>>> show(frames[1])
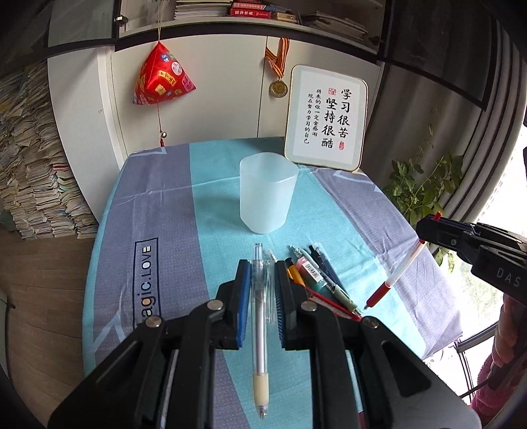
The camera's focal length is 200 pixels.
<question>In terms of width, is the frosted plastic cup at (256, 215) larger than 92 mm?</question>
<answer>no</answer>
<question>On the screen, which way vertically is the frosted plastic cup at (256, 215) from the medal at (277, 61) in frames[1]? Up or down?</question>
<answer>down</answer>
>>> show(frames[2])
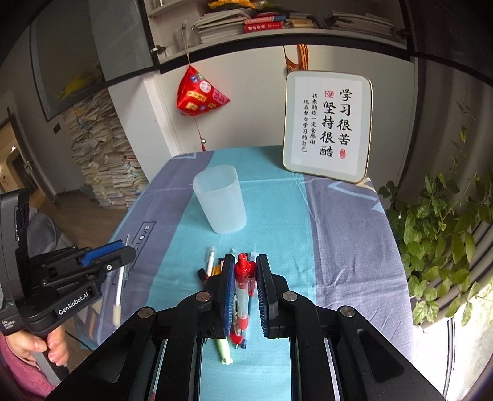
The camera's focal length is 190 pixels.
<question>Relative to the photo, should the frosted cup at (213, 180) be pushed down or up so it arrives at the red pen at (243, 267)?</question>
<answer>down</answer>
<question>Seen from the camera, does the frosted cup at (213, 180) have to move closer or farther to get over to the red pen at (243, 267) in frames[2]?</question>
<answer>closer</answer>
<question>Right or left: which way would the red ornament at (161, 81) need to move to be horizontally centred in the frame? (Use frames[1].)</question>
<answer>right</answer>
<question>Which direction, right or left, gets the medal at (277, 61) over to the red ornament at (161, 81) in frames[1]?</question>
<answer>left</answer>
